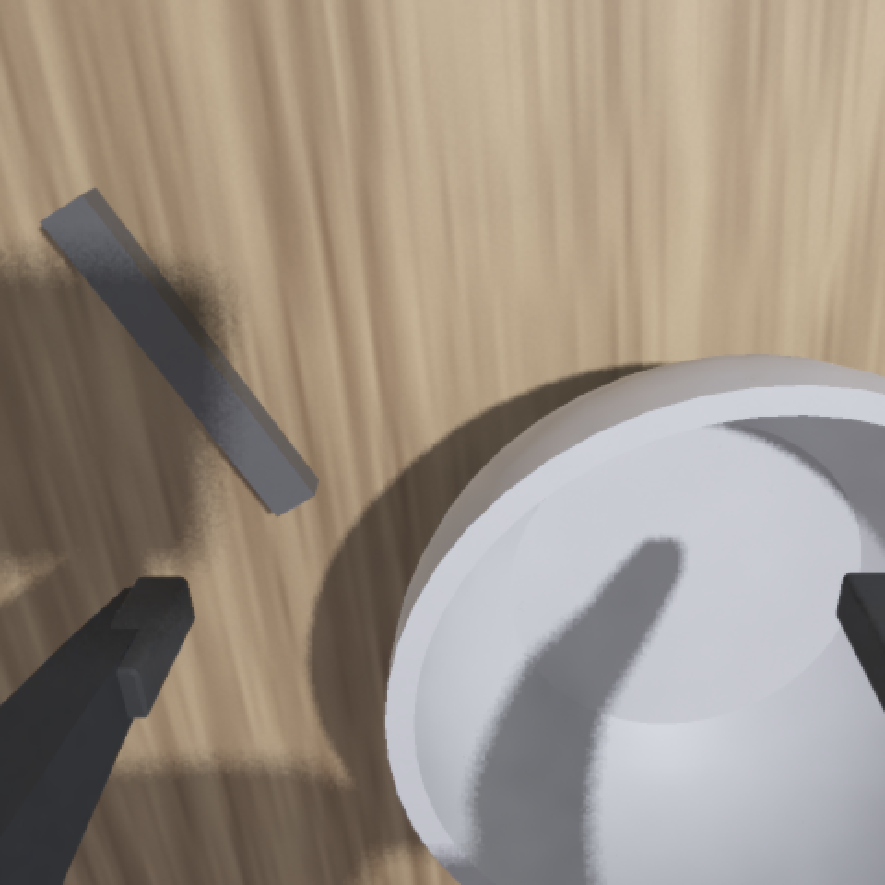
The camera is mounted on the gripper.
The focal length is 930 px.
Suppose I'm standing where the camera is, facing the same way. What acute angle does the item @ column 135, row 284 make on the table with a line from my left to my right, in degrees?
58°
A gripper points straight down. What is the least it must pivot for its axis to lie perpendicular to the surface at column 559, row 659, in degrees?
0°
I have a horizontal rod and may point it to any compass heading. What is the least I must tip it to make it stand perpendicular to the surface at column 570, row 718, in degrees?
50°
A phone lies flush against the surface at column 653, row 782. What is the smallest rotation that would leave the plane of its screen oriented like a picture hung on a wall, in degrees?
41°
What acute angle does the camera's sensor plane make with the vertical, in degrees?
65°
